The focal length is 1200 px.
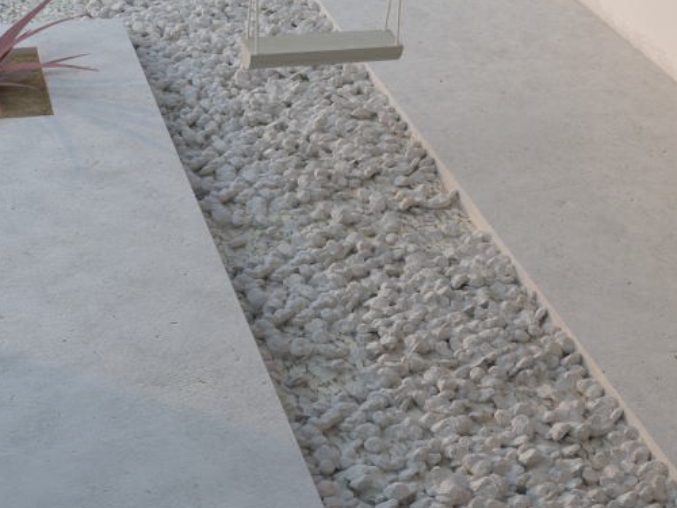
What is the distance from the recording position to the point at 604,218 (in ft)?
12.0

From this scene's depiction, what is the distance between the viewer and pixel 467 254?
11.6 feet

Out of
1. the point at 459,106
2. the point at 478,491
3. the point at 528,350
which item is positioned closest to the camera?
the point at 478,491

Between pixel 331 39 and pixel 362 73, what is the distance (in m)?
0.84

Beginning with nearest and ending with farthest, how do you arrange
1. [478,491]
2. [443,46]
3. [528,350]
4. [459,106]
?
[478,491] → [528,350] → [459,106] → [443,46]

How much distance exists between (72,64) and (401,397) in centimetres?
195

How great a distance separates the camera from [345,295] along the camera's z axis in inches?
127

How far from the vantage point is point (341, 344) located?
309cm

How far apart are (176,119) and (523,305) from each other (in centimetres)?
142

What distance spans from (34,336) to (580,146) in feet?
6.60

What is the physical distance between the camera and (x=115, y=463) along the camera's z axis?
97.3 inches

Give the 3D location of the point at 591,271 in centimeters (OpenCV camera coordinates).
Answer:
(70, 5, 338)

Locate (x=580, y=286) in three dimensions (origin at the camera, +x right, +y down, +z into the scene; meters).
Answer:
(0.66, 0.09, 3.32)

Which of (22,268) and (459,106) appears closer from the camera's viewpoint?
(22,268)

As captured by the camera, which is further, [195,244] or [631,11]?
[631,11]

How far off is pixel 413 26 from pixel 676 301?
1952 mm

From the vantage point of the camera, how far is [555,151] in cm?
400

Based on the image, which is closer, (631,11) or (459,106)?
(459,106)

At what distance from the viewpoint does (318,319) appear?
313 centimetres

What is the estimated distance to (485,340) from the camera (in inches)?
122

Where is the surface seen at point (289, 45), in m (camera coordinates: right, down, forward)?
(-0.15, -0.60, 3.58)

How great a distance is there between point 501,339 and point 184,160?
4.10ft

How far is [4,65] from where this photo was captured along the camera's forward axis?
13.8 ft
